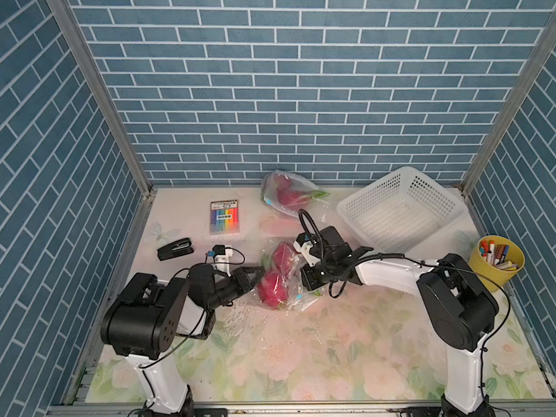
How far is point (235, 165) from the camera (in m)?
1.200
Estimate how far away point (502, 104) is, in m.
1.019
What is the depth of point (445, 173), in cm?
123.7
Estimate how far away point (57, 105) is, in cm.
80.2
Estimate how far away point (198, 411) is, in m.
0.767
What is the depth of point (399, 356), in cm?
85.8
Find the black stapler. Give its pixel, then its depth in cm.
(181, 247), 104.3 cm
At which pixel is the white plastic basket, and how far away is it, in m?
(402, 208), 1.171 m
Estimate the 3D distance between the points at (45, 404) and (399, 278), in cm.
83.3
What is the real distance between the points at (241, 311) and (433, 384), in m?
0.516
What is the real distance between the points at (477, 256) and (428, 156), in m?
0.425
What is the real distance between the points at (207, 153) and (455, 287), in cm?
88.4
